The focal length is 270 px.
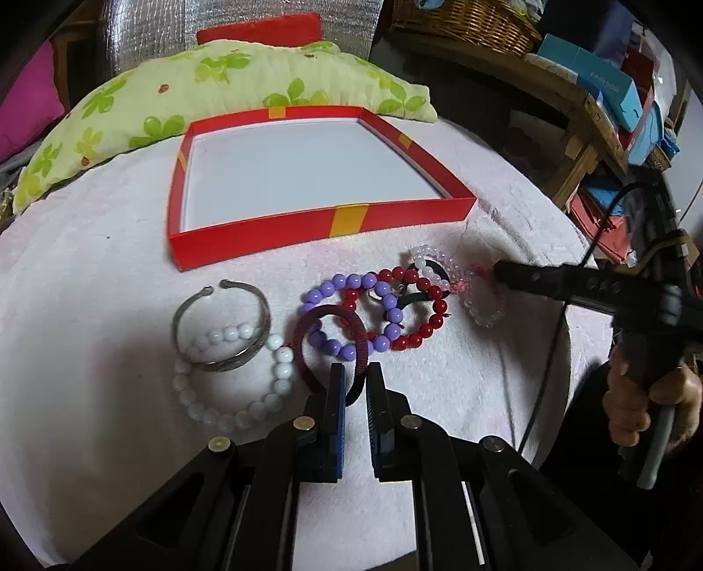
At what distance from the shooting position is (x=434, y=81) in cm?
81.5

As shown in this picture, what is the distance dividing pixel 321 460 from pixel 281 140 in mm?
332

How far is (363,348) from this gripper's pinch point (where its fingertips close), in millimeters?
14

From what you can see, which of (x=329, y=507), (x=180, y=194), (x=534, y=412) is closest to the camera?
(x=329, y=507)

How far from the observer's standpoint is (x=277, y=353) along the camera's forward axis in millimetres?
143

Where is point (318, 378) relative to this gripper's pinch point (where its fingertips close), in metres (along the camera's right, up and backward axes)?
(-0.017, -0.007, -0.011)

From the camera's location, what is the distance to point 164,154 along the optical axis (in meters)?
0.260

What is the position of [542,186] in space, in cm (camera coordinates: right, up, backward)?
(59.0, 35.4, -62.2)

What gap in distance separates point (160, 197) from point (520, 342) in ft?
1.163

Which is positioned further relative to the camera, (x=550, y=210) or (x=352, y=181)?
(x=550, y=210)

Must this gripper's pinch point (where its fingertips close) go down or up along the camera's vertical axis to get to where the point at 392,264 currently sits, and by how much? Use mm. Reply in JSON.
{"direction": "up", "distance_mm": 62}

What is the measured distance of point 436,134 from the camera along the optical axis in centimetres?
43.6

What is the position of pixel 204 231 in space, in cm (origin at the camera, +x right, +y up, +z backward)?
(-9.0, 4.3, -14.4)

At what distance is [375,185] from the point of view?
0.248 m

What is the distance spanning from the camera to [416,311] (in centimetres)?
17.7

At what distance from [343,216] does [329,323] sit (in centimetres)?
7.7

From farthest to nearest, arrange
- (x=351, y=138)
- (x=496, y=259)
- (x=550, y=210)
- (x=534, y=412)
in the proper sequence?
(x=550, y=210) > (x=351, y=138) > (x=496, y=259) > (x=534, y=412)

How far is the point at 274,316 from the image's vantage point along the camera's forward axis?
0.157 meters

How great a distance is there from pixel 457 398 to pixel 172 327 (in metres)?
0.181

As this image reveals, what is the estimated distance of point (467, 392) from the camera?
152 millimetres

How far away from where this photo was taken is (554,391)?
0.165 meters

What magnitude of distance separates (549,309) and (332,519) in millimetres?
251

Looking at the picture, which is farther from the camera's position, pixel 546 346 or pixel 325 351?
pixel 546 346

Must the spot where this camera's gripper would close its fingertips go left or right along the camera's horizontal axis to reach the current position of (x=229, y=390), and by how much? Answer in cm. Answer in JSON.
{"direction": "left", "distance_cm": 6.5}

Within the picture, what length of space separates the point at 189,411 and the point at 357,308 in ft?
0.386

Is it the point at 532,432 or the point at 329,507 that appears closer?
the point at 329,507

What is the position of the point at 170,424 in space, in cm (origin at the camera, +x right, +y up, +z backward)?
(-9.8, -6.7, -11.1)
